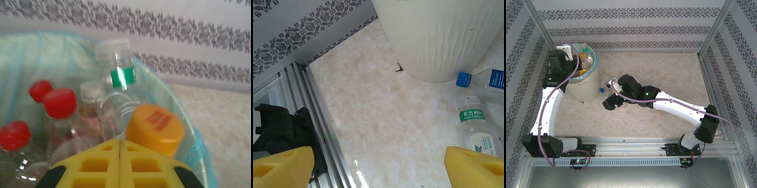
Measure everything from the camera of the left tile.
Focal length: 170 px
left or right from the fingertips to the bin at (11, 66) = Left.
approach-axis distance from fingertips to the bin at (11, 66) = 12.9 centimetres.
